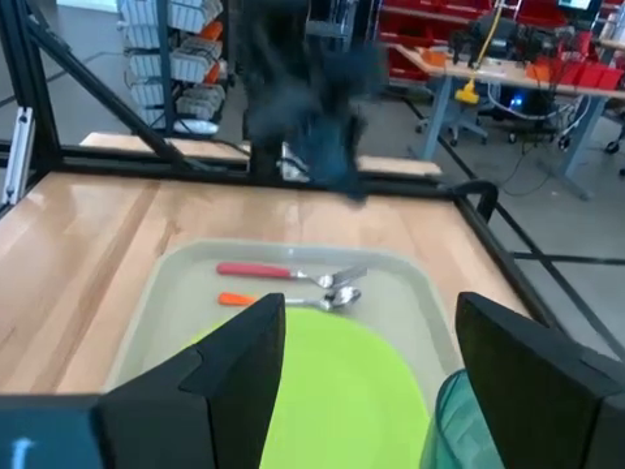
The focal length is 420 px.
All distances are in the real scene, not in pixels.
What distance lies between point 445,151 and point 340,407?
3294 millimetres

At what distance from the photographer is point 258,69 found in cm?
38.5

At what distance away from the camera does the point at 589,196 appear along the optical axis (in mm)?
2974

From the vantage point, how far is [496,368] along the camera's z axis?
0.083 m

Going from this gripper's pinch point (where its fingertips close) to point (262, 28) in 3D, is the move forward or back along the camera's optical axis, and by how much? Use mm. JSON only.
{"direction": "forward", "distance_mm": 246}

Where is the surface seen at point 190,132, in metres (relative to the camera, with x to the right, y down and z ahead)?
(-0.823, -0.693, 2.878)

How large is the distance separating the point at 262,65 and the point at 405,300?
33.1cm

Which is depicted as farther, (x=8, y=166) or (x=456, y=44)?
(x=456, y=44)

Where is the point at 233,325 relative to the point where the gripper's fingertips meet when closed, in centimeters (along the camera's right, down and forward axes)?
(-3.0, -0.1, -2.5)

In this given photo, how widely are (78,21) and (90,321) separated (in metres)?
5.724

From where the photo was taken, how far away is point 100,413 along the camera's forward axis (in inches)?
1.39

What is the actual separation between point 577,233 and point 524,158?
1227 millimetres

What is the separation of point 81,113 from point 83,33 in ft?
7.322

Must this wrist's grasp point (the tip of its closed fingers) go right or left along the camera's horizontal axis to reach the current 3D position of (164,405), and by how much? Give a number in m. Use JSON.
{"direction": "left", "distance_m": 0.031}

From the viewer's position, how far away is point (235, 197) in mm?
716

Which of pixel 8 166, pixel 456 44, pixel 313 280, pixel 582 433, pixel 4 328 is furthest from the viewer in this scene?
pixel 456 44

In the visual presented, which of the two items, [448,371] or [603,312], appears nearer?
[448,371]

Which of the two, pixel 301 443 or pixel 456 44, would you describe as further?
pixel 456 44

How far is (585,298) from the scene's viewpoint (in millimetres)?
1964

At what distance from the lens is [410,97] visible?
14.819ft

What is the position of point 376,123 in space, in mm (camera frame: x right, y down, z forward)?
(589, -1012, 3801)

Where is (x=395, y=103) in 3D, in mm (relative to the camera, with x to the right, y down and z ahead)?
(873, -1378, 4389)

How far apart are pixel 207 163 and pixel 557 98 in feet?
10.010

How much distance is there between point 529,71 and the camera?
2.626 m

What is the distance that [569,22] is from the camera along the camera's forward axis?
11.578ft

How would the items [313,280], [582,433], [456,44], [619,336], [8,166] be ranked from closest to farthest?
[582,433] → [313,280] → [8,166] → [619,336] → [456,44]

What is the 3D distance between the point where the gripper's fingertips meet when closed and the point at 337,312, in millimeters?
409
